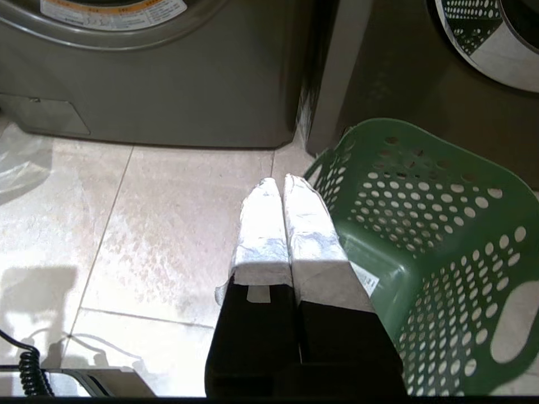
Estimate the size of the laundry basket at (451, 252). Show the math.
Physical span ~ 33.8 cm
Edge pixels: (388, 119), (512, 378)
Span in pixels = sqrt((512 - 388)**2 + (378 - 119)**2) = 287 px
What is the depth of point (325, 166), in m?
0.508
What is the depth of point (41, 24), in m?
0.597
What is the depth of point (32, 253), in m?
0.757
